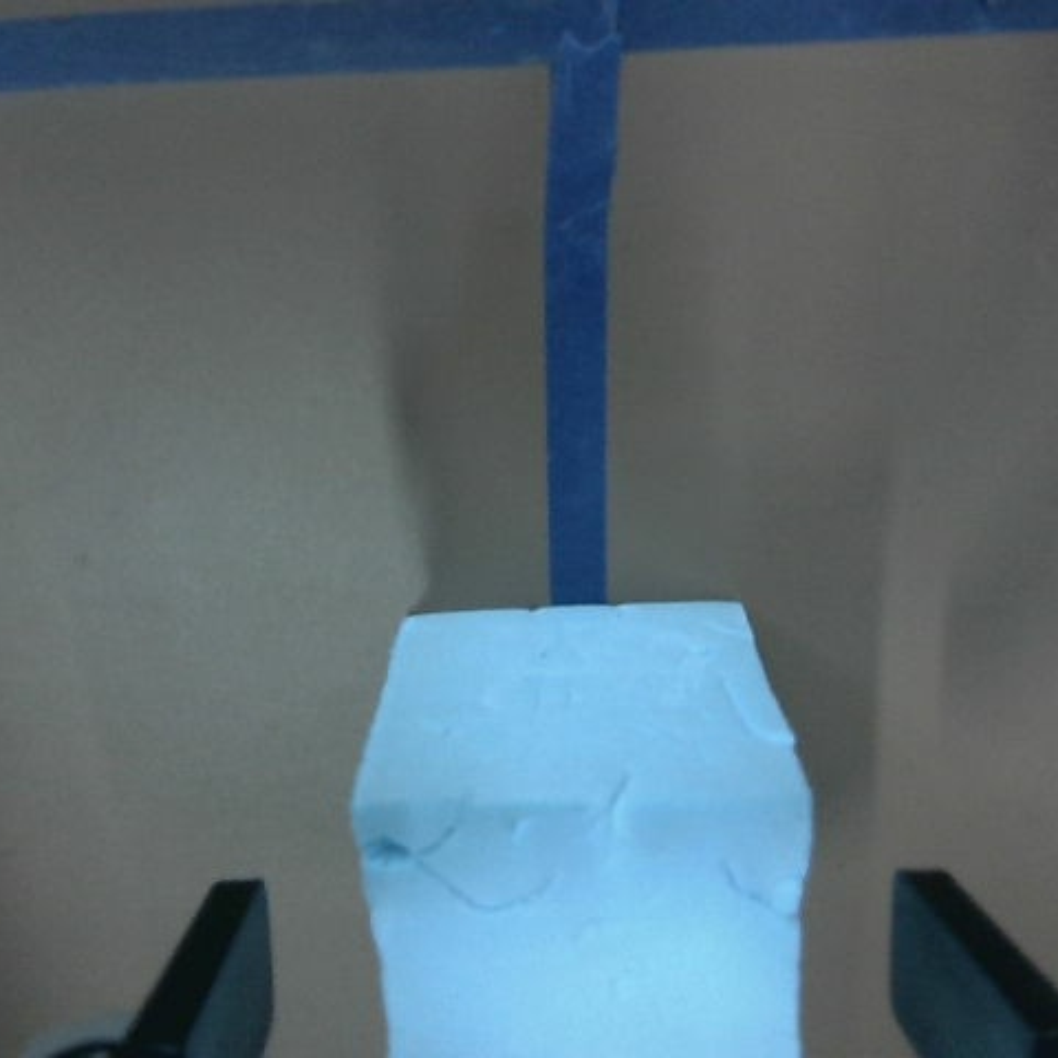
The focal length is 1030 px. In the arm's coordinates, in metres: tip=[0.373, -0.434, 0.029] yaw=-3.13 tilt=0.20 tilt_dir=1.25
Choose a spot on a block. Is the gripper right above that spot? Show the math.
Block: at (580, 816)
Going straight down, the gripper lands at: (573, 898)
Offset right in the image ≈ 0.000 m
Offset up in the image ≈ 0.031 m
Image right, in the arm's axes = (cos(yaw), sin(yaw)) = (cos(-3.13), sin(-3.13)) = (-1.000, -0.012)
Image up, in the arm's axes = (-sin(yaw), cos(yaw)) = (0.012, -1.000)
Move = offset right × image right + offset up × image up = 0.000 × (-1.000, -0.012) + 0.031 × (0.012, -1.000) = (0.000, -0.031) m
Goal = tip + move = (0.373, -0.434) + (0.000, -0.031) = (0.373, -0.465) m
Length of the move = √(0.000² + (-0.031)²) = 0.031 m
Lined up (within 0.02 m)? 0.031 ≥ 0.02, so no
